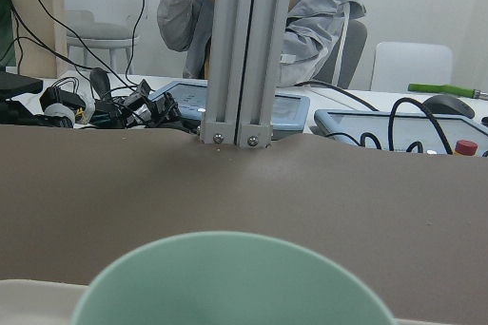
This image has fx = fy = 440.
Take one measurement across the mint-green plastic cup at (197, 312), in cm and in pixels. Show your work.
True span ≈ 8.6 cm
Edges: (74, 312), (389, 312)
Span in pixels = 389 − 74 = 315 px
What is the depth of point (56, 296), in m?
0.22
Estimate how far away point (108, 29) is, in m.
2.03
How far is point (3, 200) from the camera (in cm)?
31.1
